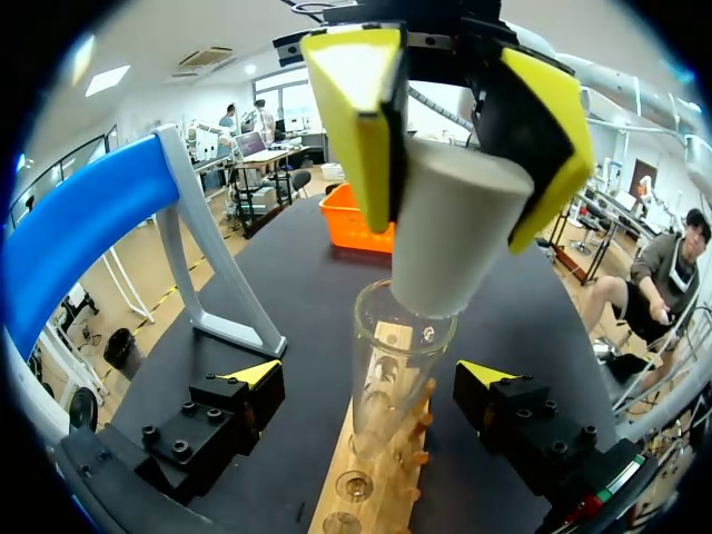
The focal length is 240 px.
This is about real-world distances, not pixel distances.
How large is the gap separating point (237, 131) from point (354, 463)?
325.8cm

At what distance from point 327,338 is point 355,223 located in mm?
213

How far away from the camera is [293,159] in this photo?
13.621 feet

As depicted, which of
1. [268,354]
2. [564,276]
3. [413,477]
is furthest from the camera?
[564,276]

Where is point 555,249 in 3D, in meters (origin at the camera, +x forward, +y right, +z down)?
(1.879, 1.961, -0.298)

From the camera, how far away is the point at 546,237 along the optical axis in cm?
223.7

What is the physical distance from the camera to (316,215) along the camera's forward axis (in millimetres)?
577

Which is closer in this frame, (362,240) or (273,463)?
(273,463)

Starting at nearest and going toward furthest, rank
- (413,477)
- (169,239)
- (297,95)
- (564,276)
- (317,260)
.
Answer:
(413,477)
(169,239)
(317,260)
(564,276)
(297,95)

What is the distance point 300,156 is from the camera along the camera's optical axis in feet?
14.229

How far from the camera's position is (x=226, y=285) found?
200 mm

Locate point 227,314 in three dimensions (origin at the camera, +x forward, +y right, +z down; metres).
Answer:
(0.312, -0.213, 0.055)

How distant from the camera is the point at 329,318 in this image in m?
0.316

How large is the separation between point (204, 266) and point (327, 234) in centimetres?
182.2

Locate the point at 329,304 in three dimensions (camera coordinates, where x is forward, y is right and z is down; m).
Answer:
(0.336, -0.054, 0.037)

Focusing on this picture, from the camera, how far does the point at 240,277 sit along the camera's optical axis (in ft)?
0.690

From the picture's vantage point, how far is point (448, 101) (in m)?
3.320

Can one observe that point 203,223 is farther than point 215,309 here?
No

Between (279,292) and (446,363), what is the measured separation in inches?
10.39

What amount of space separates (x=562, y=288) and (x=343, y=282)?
0.441 metres

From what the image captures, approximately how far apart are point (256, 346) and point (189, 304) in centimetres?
11.9

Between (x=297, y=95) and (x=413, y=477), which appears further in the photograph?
(x=297, y=95)

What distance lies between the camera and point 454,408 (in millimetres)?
213
